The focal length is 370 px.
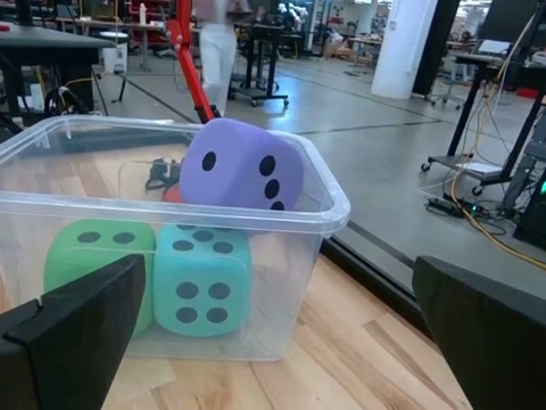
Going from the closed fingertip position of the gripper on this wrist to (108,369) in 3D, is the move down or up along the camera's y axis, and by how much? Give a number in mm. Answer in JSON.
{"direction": "down", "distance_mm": 19}

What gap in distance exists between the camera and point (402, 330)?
14.41 inches

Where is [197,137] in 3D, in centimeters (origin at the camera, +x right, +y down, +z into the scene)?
(-6.7, -6.0, 32.3)

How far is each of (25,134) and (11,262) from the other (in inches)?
4.59

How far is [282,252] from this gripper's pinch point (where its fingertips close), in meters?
0.135

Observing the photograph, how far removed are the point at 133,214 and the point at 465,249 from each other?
8.081ft

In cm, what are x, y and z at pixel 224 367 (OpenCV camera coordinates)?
(-4.0, 13.2, 29.7)

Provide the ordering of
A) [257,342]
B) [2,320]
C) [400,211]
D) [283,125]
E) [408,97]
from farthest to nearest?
[408,97] > [283,125] > [400,211] > [257,342] > [2,320]

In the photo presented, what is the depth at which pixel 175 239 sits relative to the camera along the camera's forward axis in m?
0.229

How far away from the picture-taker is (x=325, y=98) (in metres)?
5.572

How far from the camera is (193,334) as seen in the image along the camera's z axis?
0.921 ft

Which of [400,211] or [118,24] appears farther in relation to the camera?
[118,24]

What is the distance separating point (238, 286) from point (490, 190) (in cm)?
349.6

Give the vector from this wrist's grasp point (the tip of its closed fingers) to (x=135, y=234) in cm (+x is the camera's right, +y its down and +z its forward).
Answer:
(-8.8, -0.1, 11.4)

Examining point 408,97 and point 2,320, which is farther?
point 408,97

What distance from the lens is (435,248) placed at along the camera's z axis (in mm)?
2283

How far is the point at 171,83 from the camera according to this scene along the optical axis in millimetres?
5139

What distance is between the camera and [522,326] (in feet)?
0.240

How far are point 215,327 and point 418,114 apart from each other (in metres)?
5.745

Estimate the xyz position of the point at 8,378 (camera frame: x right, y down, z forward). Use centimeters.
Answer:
(-4.0, 2.6, 5.2)

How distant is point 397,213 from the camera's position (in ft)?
8.689

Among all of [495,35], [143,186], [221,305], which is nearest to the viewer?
[221,305]

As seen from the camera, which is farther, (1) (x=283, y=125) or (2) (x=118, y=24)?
(2) (x=118, y=24)

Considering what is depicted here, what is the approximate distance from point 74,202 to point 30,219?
0.033 m

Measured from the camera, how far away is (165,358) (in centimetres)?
29.6

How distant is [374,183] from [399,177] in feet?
1.132

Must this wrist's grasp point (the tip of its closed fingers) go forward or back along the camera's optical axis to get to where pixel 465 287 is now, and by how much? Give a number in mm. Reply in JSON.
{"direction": "back", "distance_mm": 21}
